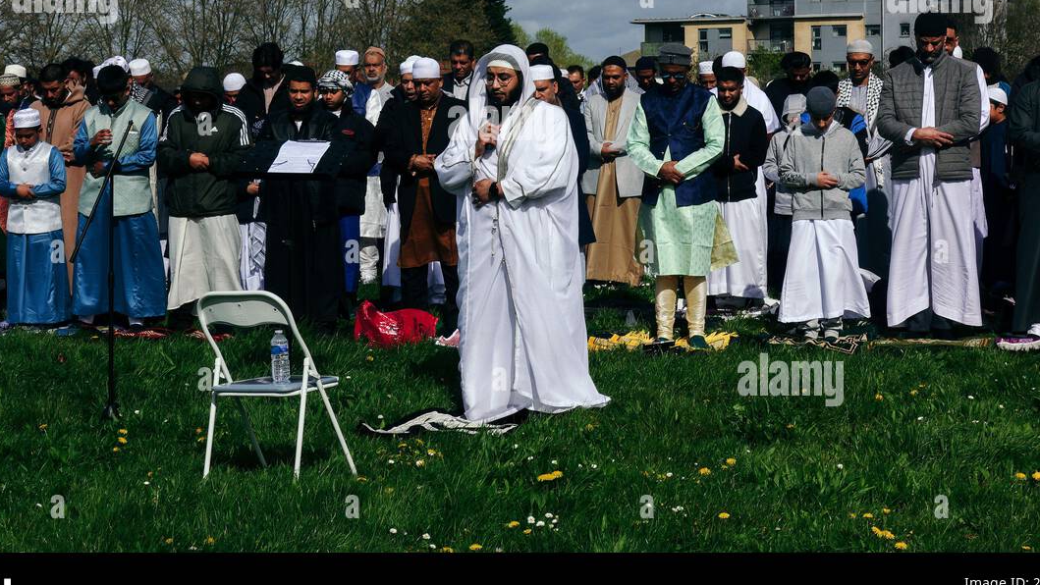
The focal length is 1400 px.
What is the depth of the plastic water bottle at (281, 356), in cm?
754.3
